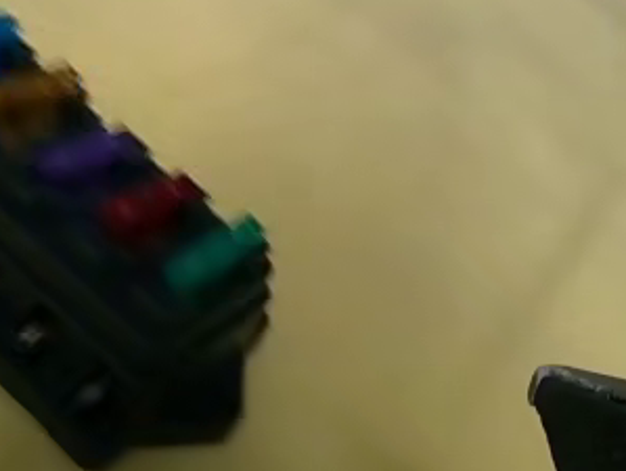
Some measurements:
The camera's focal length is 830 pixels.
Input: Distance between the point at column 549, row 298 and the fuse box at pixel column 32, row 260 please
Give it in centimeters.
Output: 16.2cm
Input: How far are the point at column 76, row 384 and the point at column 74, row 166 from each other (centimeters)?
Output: 4.1cm
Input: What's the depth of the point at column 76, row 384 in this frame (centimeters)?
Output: 14.7cm
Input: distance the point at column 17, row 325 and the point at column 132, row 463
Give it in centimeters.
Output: 3.5cm
